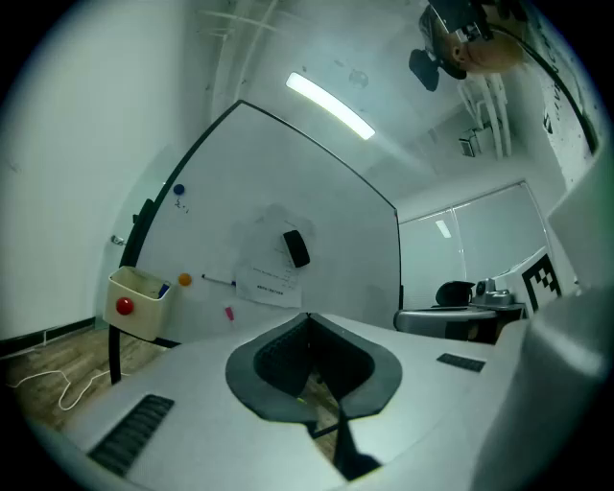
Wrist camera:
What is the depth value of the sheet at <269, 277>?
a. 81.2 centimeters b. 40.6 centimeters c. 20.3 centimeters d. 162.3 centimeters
b. 40.6 centimeters
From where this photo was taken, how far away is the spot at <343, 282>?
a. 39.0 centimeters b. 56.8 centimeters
b. 56.8 centimeters
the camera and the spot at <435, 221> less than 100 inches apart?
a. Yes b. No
a. Yes
